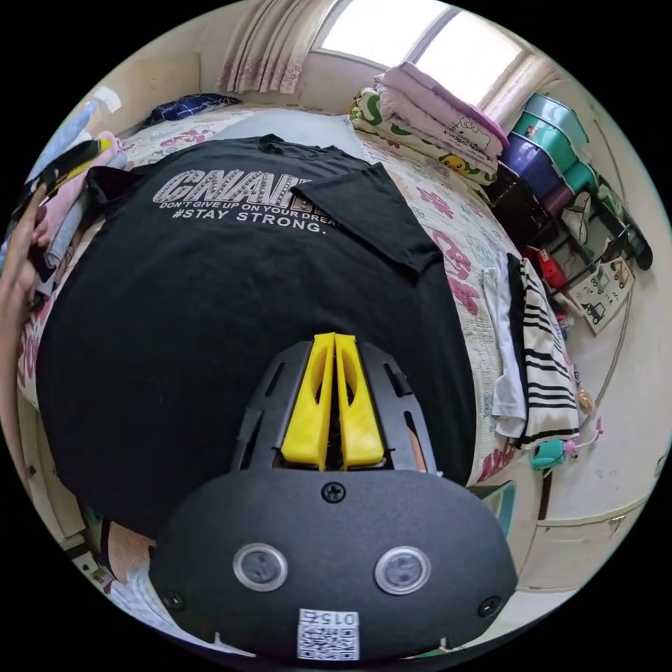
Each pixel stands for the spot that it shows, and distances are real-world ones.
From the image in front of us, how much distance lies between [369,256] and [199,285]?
24.8cm

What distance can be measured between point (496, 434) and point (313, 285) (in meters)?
0.43

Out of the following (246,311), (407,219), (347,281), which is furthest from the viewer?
(407,219)

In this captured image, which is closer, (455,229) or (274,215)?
(274,215)

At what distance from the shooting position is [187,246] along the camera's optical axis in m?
0.21

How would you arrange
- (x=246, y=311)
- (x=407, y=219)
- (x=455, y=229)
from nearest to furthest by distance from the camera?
1. (x=246, y=311)
2. (x=407, y=219)
3. (x=455, y=229)

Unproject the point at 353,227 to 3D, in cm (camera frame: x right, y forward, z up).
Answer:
(3.7, 30.1, 19.2)

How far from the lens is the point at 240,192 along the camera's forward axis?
10.56 inches

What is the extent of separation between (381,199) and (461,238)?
1.043ft

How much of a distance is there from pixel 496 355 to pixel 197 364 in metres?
0.53

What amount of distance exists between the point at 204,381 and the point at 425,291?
13.75 inches

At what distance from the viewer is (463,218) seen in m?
0.58

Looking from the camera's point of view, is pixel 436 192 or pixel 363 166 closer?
pixel 363 166

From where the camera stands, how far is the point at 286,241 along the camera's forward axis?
25.7cm

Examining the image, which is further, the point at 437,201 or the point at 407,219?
the point at 437,201

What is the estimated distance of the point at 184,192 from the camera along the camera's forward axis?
0.23 meters

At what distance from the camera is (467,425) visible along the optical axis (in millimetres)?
252

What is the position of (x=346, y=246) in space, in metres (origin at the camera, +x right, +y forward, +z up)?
(0.023, 0.286, 0.148)

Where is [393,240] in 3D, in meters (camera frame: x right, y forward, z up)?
(0.113, 0.324, 0.186)

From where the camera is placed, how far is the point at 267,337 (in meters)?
0.21

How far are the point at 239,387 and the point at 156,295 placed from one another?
15.6 centimetres

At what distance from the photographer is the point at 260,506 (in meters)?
0.04

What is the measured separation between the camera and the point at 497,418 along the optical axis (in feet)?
0.96
